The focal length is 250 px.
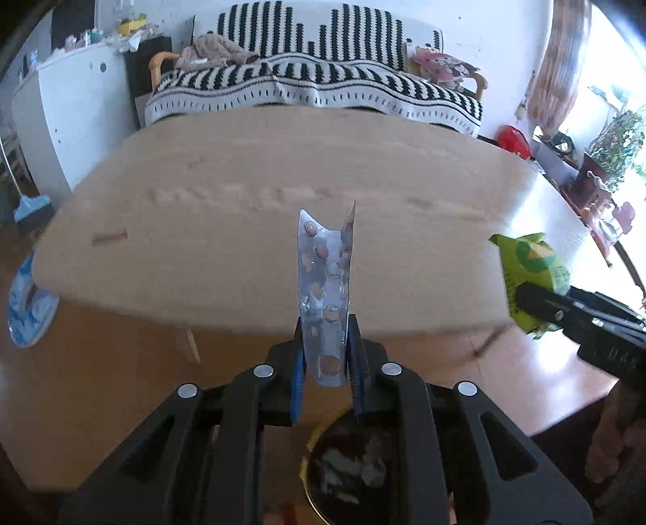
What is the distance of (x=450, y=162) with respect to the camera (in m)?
0.397

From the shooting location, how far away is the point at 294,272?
21.1 cm

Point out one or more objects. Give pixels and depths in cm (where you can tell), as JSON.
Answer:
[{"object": "white cabinet", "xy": [77, 101]}, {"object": "silver pill blister pack", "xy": [325, 291], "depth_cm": 10.4}, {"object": "blue-and-white bag", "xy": [28, 303]}, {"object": "black-and-white striped blanket", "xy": [315, 85], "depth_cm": 82.6}, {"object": "wooden table", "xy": [263, 170], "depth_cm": 30.9}]

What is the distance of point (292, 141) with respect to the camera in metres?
0.375

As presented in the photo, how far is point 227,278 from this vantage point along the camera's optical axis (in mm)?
201

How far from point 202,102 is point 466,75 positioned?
1336mm

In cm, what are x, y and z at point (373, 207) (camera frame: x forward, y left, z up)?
(27.8, -5.6, 6.3)

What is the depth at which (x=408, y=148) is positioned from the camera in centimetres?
40.4

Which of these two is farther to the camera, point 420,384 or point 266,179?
point 266,179

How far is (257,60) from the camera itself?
2.882 feet

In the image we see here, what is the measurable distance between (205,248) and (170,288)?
0.171 ft

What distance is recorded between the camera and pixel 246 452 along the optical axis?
4.5 cm

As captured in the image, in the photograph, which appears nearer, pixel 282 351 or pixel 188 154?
pixel 282 351

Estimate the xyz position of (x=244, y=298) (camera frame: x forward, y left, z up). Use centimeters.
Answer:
(19.1, 6.4, -2.9)

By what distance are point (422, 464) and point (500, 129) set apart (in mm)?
2674

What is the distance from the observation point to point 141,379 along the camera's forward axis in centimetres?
47.7

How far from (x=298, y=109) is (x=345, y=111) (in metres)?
0.111
